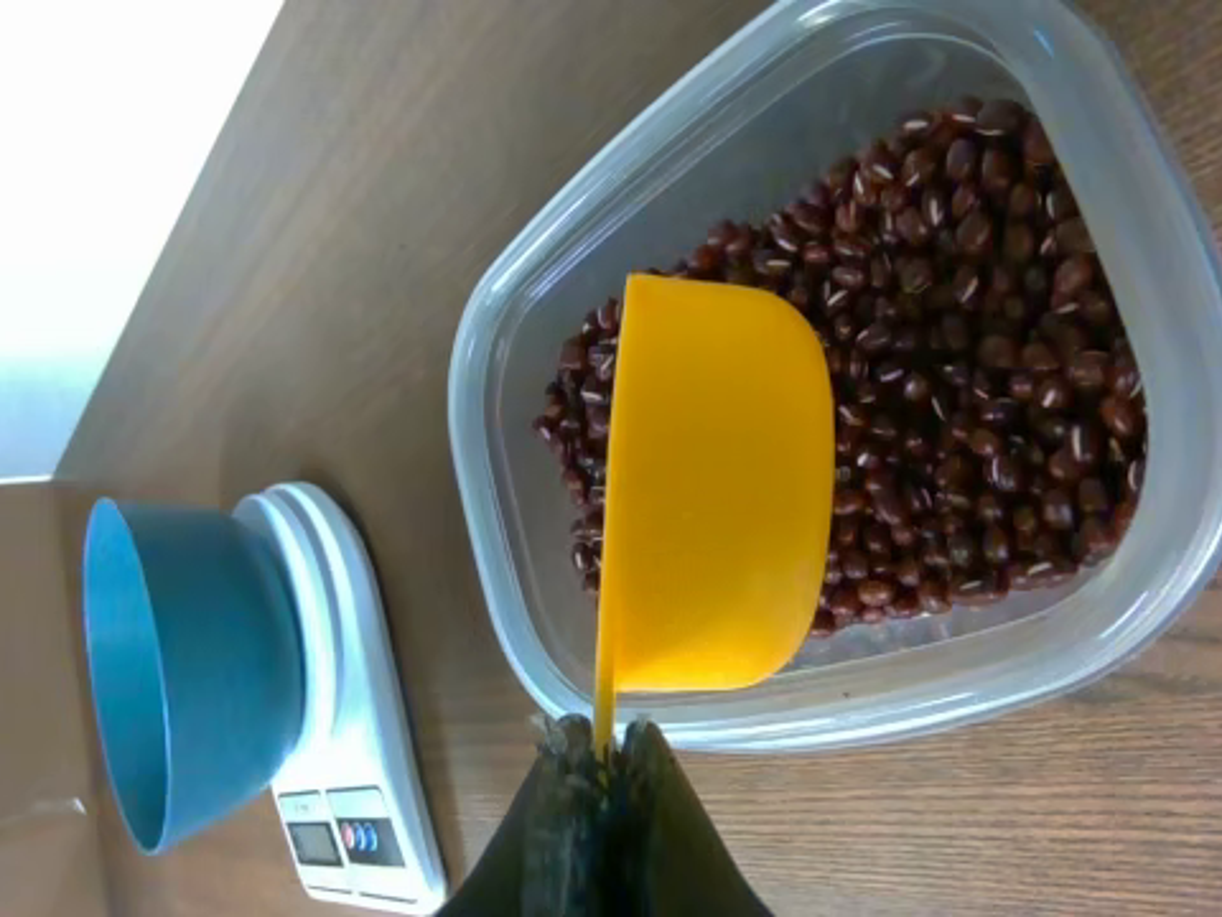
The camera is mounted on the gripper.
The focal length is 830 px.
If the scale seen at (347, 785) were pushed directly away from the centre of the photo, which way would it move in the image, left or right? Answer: Left.
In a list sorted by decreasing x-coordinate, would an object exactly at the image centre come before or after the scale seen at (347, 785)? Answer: Before.
